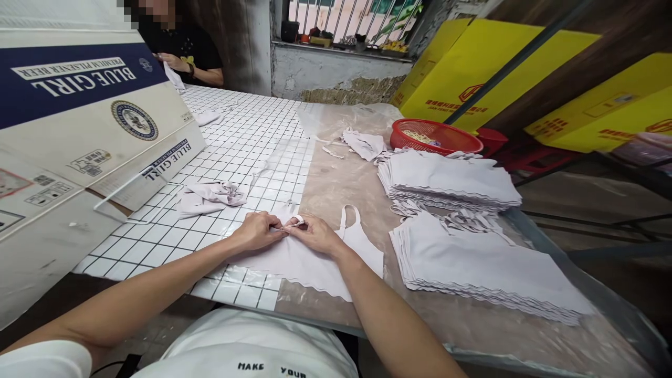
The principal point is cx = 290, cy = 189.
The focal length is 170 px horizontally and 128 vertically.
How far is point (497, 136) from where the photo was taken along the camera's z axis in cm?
143.1

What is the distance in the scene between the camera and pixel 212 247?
272 mm

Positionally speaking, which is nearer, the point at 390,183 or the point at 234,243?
the point at 234,243

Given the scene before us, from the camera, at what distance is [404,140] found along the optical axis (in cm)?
63.1

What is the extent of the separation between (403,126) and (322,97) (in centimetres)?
138.1

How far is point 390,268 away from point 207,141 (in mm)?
728

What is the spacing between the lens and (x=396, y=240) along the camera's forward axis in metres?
0.366

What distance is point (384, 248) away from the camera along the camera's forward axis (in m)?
0.371

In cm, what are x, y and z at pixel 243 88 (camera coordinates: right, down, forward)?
(-49.2, -139.3, 173.6)

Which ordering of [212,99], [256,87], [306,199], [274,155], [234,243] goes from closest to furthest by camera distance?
[234,243] → [306,199] → [274,155] → [212,99] → [256,87]

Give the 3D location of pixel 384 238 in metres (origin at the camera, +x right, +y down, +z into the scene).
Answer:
(0.219, 0.150, 0.388)

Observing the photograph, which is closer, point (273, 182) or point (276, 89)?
point (273, 182)

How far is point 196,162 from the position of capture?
0.518 metres

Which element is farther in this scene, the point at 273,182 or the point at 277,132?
the point at 277,132

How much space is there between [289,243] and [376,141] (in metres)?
0.589

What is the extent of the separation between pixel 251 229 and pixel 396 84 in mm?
2175

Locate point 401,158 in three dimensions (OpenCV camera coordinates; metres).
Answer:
(0.316, -0.116, 0.474)

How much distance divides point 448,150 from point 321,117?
1.816ft

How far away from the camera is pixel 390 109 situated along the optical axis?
2.629 feet

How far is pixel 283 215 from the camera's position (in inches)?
15.58

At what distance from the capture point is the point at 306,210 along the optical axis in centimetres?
42.0

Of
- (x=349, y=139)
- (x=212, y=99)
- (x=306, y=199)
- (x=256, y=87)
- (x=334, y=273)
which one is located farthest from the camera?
(x=256, y=87)

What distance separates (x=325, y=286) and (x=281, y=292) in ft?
0.261
